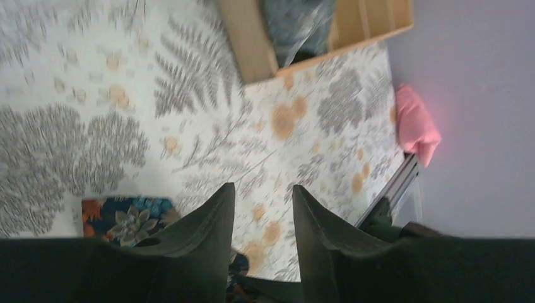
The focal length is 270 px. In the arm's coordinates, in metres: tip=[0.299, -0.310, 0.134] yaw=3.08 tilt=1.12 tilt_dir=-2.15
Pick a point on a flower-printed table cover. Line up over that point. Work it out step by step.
Flower-printed table cover: pixel (134, 120)
Where the gripper would land: (160, 177)
Gap right in the image ≈ -0.023 m
Gap up in the image ≈ 0.048 m
Image right, in the arm's axes = (cos(yaw), sin(yaw)) = (cos(3.08), sin(3.08)) = (-0.998, 0.062)
Image up, in the arm's axes = (-sin(yaw), cos(yaw)) = (-0.062, -0.998)
Move = gap right · image right + gap up · image up = -0.023 · (-0.998, 0.062) + 0.048 · (-0.062, -0.998) = (0.020, -0.049) m
Goal = tip + move = (0.299, -0.310) + (0.020, -0.049) = (0.319, -0.359) m
Distance to move = √(0.020² + (-0.049)²) = 0.053 m
Already lined up (within 0.02 m)? 0.053 ≥ 0.02, so no
